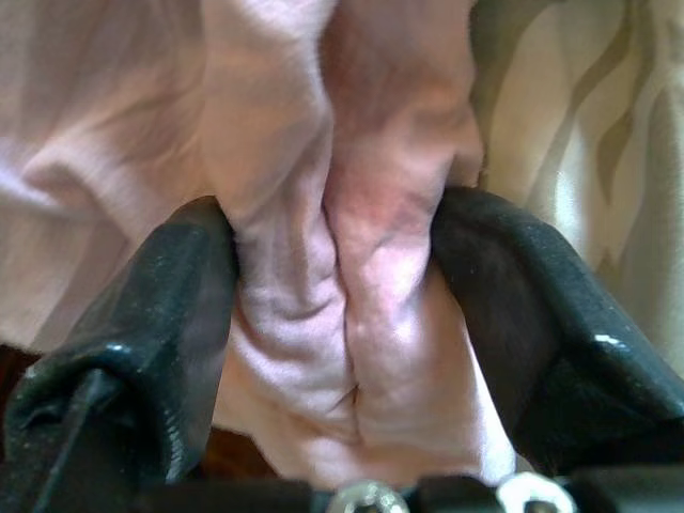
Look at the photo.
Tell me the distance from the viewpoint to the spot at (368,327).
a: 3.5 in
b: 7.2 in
a
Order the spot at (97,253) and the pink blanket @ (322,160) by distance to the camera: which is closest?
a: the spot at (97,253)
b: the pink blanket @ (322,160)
b
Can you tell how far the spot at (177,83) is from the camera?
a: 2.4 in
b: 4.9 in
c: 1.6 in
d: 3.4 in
d
